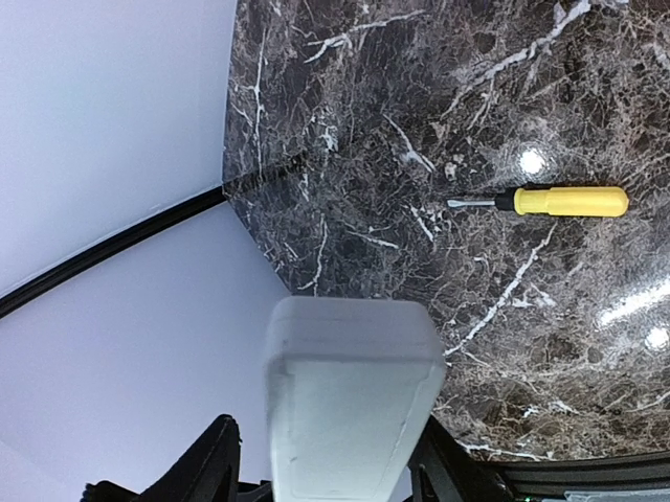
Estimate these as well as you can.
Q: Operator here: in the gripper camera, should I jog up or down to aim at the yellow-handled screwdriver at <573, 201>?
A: Go up.
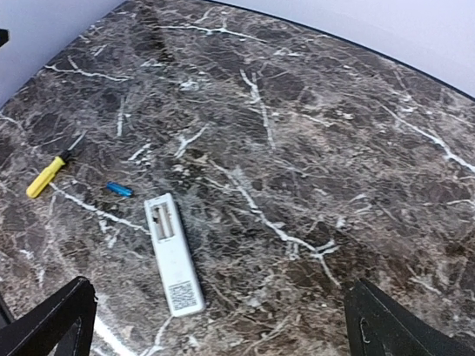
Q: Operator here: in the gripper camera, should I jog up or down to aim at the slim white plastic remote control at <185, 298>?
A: Go down.
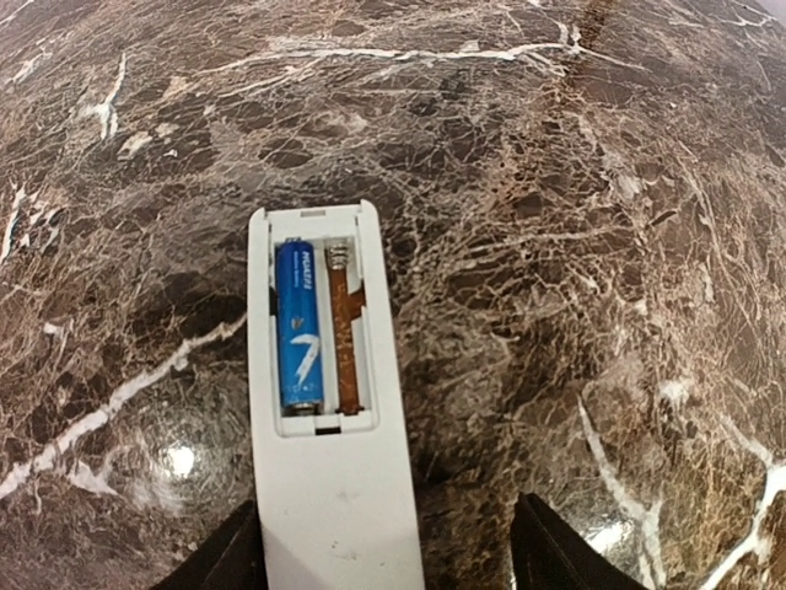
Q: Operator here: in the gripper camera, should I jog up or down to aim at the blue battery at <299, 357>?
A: Go up.
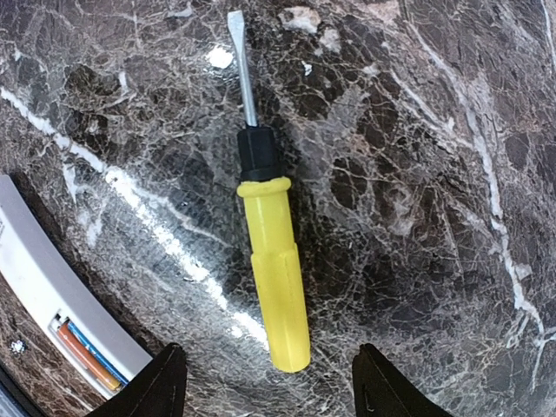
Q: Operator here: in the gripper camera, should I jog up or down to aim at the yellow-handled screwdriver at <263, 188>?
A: Go up.
